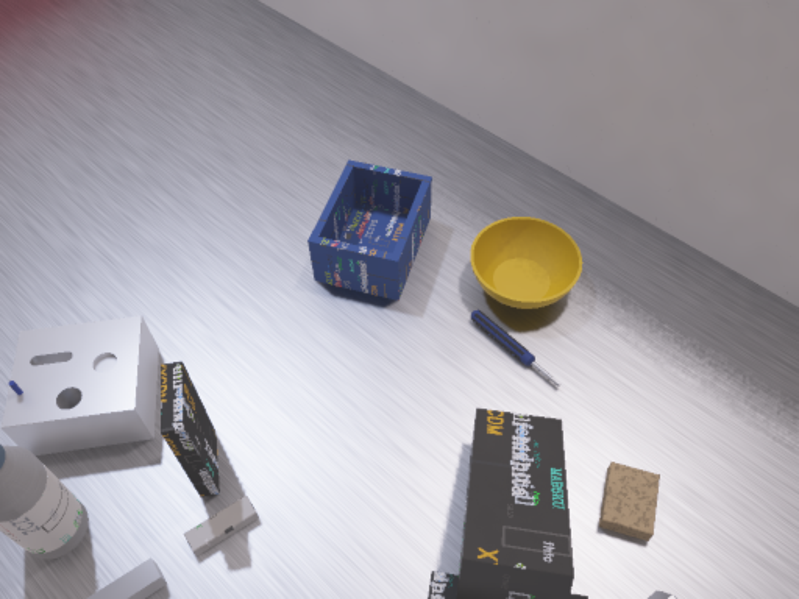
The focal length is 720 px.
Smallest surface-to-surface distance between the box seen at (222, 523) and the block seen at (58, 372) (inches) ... 3.7 inches
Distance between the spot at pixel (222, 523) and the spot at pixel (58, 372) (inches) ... 7.3 inches
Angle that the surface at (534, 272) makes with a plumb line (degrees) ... 89 deg
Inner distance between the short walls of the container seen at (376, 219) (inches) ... 3.9 inches
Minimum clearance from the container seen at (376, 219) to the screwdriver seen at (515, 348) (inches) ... 2.8 inches
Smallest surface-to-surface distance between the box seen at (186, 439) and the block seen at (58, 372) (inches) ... 1.5 inches
